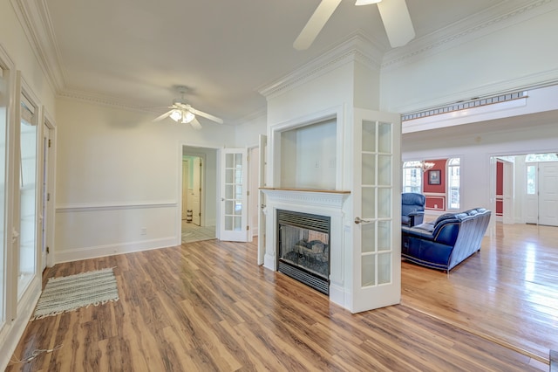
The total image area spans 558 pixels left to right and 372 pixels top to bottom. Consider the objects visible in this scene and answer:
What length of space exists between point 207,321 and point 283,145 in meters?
2.44

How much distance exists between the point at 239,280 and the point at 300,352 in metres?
1.51

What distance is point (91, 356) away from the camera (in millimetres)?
1801

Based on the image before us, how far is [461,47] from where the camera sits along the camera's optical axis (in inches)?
85.6

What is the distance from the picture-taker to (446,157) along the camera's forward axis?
7082 mm

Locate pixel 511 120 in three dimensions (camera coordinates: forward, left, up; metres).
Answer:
(5.31, -5.02, 1.40)

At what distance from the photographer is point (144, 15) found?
2119 millimetres

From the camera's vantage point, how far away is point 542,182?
7.73 metres

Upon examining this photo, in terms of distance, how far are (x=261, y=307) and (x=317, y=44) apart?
2755 mm

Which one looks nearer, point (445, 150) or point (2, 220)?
point (2, 220)

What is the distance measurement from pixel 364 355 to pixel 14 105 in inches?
124

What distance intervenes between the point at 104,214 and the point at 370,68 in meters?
4.59

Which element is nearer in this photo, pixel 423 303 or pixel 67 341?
pixel 67 341

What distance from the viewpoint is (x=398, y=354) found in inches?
72.5

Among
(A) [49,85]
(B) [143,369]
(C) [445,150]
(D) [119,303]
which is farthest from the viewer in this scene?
(C) [445,150]

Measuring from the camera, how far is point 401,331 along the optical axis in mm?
2133

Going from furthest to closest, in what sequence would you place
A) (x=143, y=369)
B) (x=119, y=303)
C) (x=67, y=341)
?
(x=119, y=303) > (x=67, y=341) > (x=143, y=369)

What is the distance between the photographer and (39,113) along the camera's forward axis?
268 cm

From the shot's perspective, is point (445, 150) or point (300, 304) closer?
point (300, 304)

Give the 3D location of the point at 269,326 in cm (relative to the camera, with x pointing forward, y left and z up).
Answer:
(219, 8, -125)

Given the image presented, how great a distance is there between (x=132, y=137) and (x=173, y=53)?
232 cm

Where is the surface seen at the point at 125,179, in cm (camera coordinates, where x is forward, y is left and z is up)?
(438, 274, 12)

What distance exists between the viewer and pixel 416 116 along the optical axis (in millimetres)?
3627
